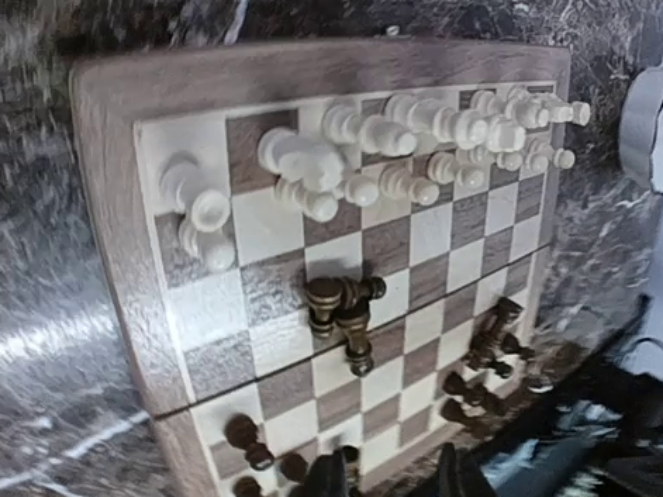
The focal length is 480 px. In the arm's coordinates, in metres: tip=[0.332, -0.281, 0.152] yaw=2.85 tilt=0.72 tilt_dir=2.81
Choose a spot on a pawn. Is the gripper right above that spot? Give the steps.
Pawn: pixel (399, 185)
Where the gripper would land: (191, 268)
Error right in the picture ≈ 0.100 m
Error up in the picture ≈ 0.006 m
Picture right, in the arm's axes = (cos(yaw), sin(yaw)) = (cos(2.85), sin(2.85)) = (-0.958, 0.287)
Picture up, in the arm's axes = (-sin(yaw), cos(yaw)) = (-0.287, -0.958)
Move = error right × picture right + error up × picture up = 0.100 × (-0.958, 0.287) + 0.006 × (-0.287, -0.958) = (-0.098, 0.023) m
New position = tip + move = (0.332, -0.281) + (-0.098, 0.023) = (0.234, -0.258) m
Length of the move = √((-0.098)² + 0.023²) = 0.101 m
Lined up (within 0.02 m)? 0.101 ≥ 0.02, so no
